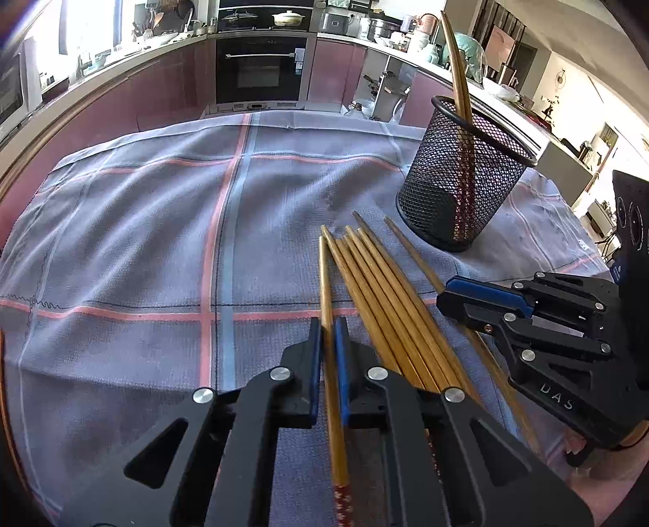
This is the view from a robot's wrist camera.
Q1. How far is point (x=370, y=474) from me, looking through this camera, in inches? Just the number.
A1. 3.4

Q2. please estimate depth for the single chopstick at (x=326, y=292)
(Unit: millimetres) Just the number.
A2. 138

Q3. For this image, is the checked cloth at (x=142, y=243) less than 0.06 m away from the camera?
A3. no

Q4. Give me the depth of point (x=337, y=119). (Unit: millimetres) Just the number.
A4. 271

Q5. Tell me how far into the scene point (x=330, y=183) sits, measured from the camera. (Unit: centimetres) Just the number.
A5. 19.3

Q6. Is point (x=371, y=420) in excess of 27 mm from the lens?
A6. yes

